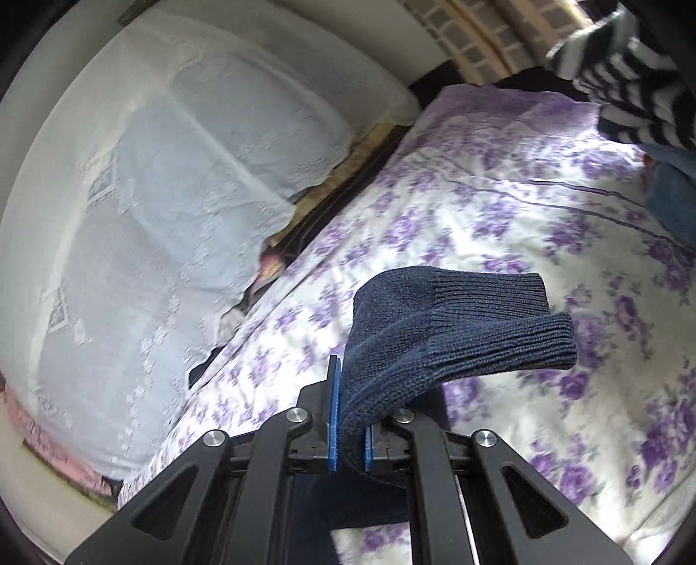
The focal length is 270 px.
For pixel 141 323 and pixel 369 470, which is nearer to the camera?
pixel 369 470

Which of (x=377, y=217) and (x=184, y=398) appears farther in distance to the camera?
(x=184, y=398)

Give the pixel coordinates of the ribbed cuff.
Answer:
[478, 321]

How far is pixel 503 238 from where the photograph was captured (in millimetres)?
218

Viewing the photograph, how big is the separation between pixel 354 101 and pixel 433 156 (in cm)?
30.1

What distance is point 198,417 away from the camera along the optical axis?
0.49 metres

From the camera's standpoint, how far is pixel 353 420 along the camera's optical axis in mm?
82

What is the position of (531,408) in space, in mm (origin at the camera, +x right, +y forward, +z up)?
(102, 115, -63)

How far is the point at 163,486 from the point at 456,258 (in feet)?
0.90

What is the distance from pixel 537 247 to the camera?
0.18 meters

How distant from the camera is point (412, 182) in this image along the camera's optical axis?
0.40 meters

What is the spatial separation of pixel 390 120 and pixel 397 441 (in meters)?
0.68

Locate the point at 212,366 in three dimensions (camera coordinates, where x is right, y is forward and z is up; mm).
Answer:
(-310, 531, -158)

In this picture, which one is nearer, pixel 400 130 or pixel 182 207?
pixel 182 207

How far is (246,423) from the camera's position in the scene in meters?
0.35

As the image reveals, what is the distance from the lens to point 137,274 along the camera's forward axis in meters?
0.53

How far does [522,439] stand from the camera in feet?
0.35

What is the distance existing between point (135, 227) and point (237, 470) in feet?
2.27
